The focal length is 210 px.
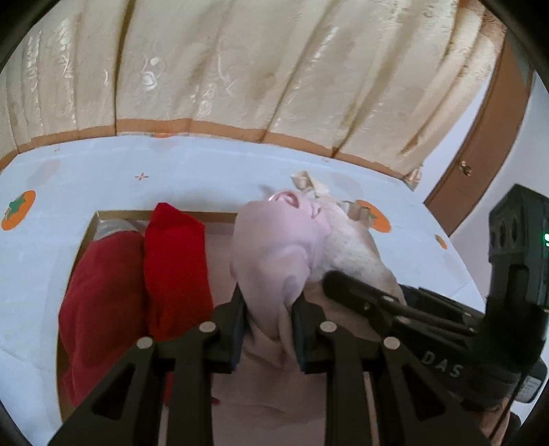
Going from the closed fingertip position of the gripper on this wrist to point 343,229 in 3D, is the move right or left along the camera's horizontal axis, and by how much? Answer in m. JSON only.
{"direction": "right", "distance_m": 0.052}

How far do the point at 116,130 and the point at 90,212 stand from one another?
0.238 meters

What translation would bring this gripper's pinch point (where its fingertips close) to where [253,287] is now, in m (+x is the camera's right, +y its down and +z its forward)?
(-0.008, -0.009, -0.031)

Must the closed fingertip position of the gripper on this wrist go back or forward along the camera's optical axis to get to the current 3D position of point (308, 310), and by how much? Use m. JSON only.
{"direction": "back", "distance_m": 0.037}

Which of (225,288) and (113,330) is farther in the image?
(225,288)

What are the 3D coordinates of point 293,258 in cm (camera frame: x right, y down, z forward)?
(1.2, 1.2, 10.5)

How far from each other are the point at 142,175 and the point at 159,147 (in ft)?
0.306

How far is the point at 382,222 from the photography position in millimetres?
361

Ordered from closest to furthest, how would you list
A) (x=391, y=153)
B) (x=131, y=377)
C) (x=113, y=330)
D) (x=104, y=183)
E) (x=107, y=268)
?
(x=131, y=377) < (x=113, y=330) < (x=107, y=268) < (x=104, y=183) < (x=391, y=153)

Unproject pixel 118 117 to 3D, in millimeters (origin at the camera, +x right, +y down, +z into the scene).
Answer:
(-299, -231, 286)

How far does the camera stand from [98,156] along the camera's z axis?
25.9 centimetres

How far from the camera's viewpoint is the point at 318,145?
462 mm

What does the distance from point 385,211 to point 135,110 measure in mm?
549

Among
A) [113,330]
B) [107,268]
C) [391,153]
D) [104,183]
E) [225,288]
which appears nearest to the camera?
[113,330]

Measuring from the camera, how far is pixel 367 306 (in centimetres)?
10.7

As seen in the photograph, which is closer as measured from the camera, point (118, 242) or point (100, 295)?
point (100, 295)

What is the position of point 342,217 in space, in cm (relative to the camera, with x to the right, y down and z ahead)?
(5.5, -1.3, 15.1)

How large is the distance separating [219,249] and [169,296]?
3.57 inches

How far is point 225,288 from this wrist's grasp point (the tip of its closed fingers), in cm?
6.2

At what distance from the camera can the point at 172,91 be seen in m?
0.288

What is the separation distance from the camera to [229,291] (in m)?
0.176

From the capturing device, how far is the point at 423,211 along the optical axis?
49.6cm

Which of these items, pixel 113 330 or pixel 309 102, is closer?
pixel 113 330

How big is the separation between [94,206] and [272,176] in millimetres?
281

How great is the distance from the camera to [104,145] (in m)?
0.284

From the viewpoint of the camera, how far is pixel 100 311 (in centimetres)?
9.5

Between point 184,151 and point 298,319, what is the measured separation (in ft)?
1.132
